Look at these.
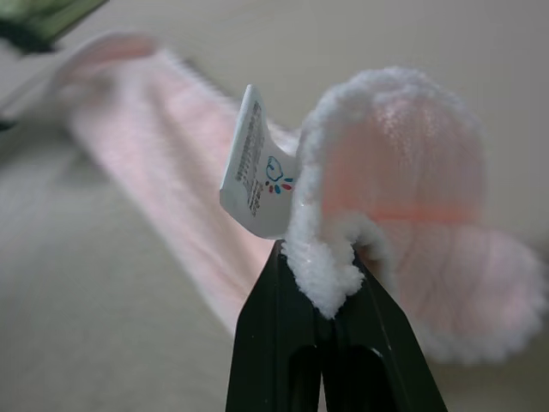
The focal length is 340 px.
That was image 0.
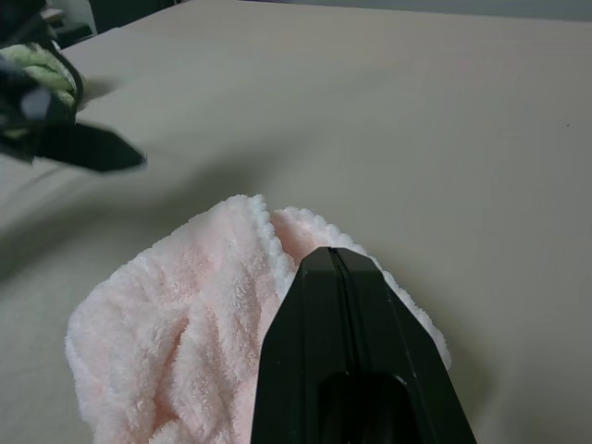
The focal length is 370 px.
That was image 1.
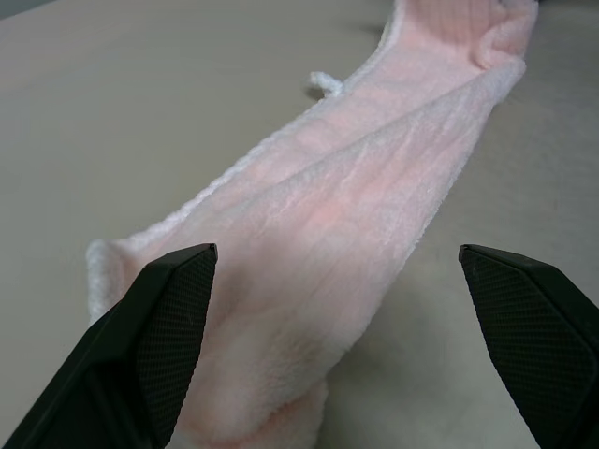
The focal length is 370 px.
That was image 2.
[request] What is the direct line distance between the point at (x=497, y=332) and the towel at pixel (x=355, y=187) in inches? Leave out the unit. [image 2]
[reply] 4.2
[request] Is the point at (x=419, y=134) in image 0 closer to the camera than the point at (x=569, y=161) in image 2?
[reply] Yes.
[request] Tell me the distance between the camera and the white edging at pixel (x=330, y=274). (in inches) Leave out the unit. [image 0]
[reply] 2.6
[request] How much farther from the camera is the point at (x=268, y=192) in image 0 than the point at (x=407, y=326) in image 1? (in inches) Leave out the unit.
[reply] 1.1
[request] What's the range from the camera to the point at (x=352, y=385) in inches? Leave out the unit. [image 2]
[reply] 5.3
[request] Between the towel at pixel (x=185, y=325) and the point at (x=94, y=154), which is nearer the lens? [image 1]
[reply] towel at pixel (x=185, y=325)
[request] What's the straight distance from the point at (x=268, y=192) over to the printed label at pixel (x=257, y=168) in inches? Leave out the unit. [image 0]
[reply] 0.3
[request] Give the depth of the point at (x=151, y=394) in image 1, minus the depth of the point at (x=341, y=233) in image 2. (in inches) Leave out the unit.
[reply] -2.1
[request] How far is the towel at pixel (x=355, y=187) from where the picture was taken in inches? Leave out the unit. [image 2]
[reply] 7.1
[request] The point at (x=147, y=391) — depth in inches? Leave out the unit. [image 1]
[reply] 4.5
